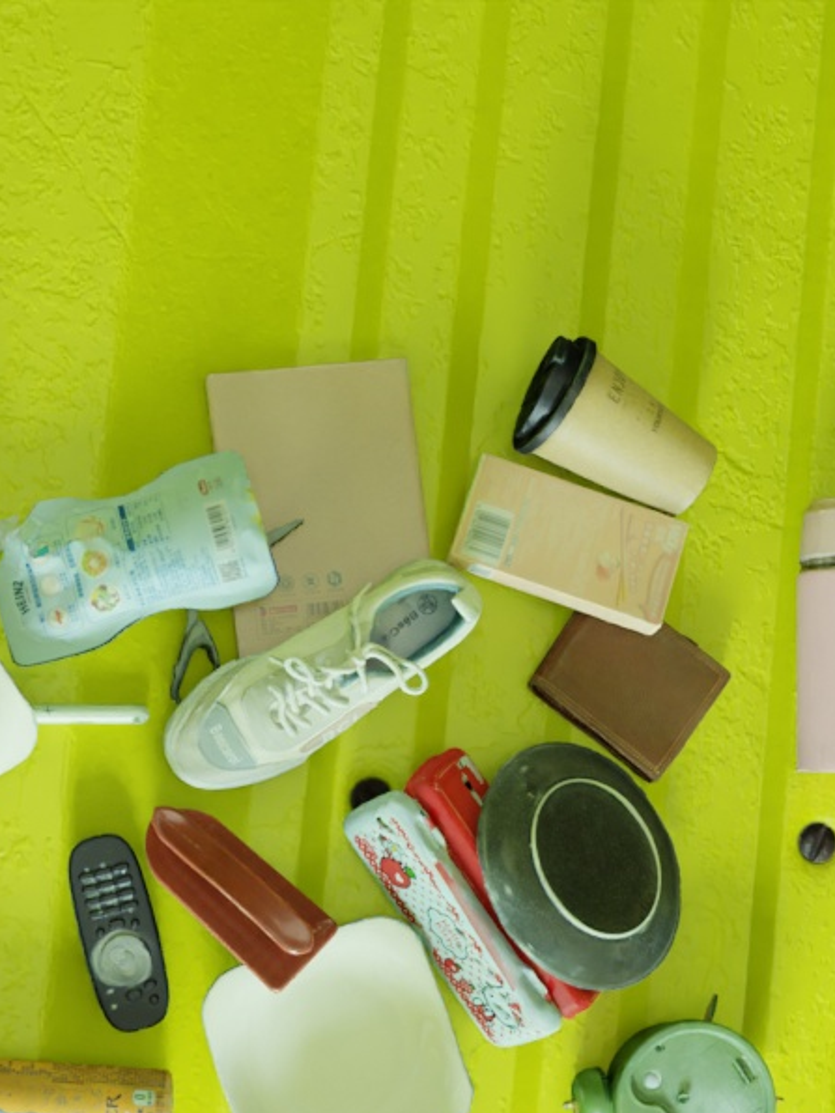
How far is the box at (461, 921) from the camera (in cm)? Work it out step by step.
Edge pixels: (375, 778), (512, 1047)
Physical size across the line of sight ≈ 21.0 cm
Apparent size = √((512 − 375)² + (1047 − 778)²) = 302 px
Focal length ≈ 1710 px
Depth = focal length × physical size / apparent size = 1710 × 21.0 / 302 = 118.9 cm
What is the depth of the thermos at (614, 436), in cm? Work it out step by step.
Edge pixels: (529, 385), (716, 464)
Physical size across the line of sight ≈ 14.4 cm
Apparent size = √((716 − 529)² + (464 − 385)²) = 203 px
Depth = focal length × physical size / apparent size = 1710 × 14.4 / 203 = 121.3 cm
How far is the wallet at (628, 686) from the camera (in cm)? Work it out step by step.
Edge pixels: (557, 635), (695, 730)
Physical size across the line of sight ≈ 12.1 cm
Apparent size = √((695 − 557)² + (730 − 635)²) = 168 px
Depth = focal length × physical size / apparent size = 1710 × 12.1 / 168 = 123.2 cm
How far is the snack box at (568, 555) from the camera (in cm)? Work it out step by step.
Edge pixels: (464, 508), (674, 581)
Physical size across the line of sight ≈ 15.8 cm
Apparent size = √((674 − 464)² + (581 − 508)²) = 222 px
Depth = focal length × physical size / apparent size = 1710 × 15.8 / 222 = 121.7 cm
